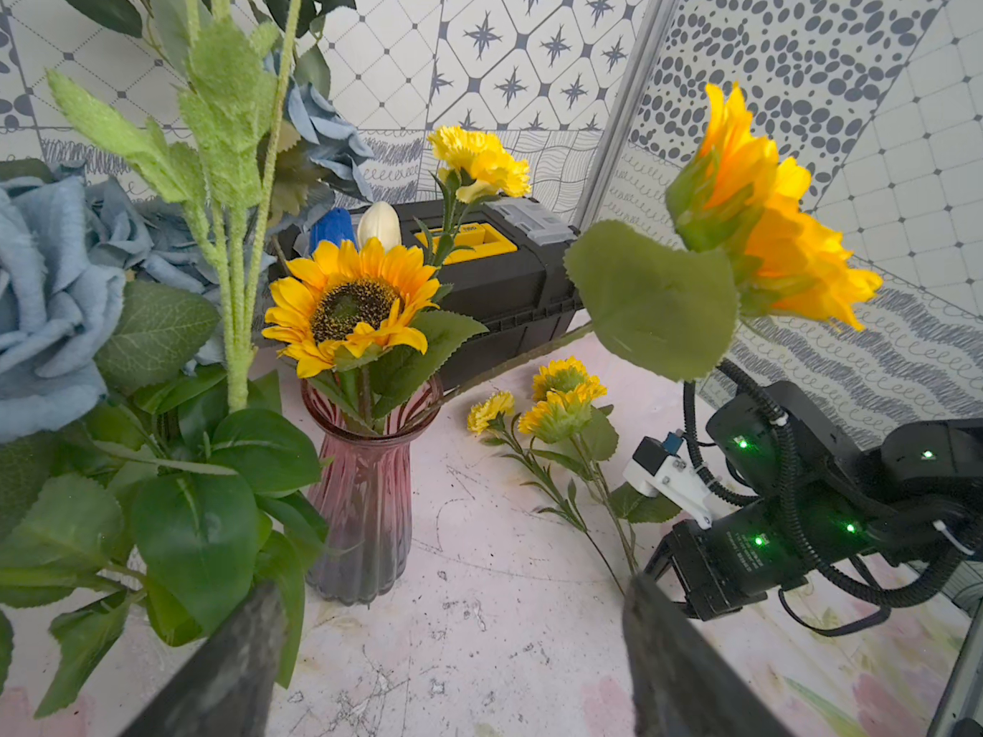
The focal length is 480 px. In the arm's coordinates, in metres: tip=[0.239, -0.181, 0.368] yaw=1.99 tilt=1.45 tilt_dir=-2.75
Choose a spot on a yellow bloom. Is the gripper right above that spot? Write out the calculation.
Yellow bloom: pixel (350, 302)
Spot straight below the gripper: below the image
Error right in the image ≈ -0.049 m
Error up in the image ≈ 0.185 m
Image right, in the arm's axes = (cos(yaw), sin(yaw)) = (cos(1.99), sin(1.99)) = (-0.407, 0.913)
Image up, in the arm's axes = (-sin(yaw), cos(yaw)) = (-0.913, -0.407)
Move = error right × image right + error up × image up = -0.049 × (-0.407, 0.913) + 0.185 × (-0.913, -0.407) = (-0.149, -0.120) m
New position = tip + move = (0.239, -0.181) + (-0.149, -0.120) = (0.090, -0.301) m
Length of the move = √((-0.149)² + (-0.120)²) = 0.191 m
Lined up (within 0.02 m)? 0.191 ≥ 0.02, so no
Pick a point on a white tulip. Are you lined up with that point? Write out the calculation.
White tulip: pixel (378, 219)
Spot straight below the gripper: below the image
Error right in the image ≈ -0.047 m
Error up in the image ≈ 0.295 m
Image right, in the arm's axes = (cos(yaw), sin(yaw)) = (cos(1.99), sin(1.99)) = (-0.407, 0.913)
Image up, in the arm's axes = (-sin(yaw), cos(yaw)) = (-0.913, -0.407)
Move = error right × image right + error up × image up = -0.047 × (-0.407, 0.913) + 0.295 × (-0.913, -0.407) = (-0.250, -0.163) m
New position = tip + move = (0.239, -0.181) + (-0.250, -0.163) = (-0.011, -0.344) m
Length of the move = √((-0.250)² + (-0.163)²) = 0.298 m
Lined up (within 0.02 m)? 0.298 ≥ 0.02, so no
